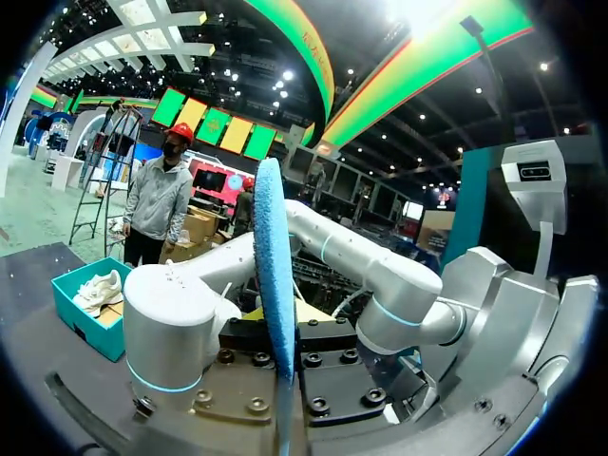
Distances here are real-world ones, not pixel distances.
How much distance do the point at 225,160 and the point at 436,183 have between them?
26.265 ft

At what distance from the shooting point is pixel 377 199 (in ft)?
8.237

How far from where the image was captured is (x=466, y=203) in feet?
5.638

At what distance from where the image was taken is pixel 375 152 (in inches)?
264.96

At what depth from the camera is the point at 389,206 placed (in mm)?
2549

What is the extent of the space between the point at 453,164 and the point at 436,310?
23.834ft

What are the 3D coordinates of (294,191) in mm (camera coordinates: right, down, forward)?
(-29, -479, 2659)

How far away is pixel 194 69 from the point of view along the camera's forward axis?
174.35 inches

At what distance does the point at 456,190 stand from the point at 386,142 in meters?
3.334

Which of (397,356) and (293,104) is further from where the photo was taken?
(293,104)

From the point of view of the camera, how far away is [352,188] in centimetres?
242.5

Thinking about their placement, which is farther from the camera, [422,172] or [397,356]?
[422,172]

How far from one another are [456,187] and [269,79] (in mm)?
7522

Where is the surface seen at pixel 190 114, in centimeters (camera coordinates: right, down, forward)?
(-397.2, -420.5, 586.8)

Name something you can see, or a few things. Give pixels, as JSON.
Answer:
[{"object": "insole", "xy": [270, 285]}]

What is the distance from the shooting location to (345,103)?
16.040 ft

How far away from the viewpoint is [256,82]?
4966 millimetres

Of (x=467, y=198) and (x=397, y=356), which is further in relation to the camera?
(x=467, y=198)
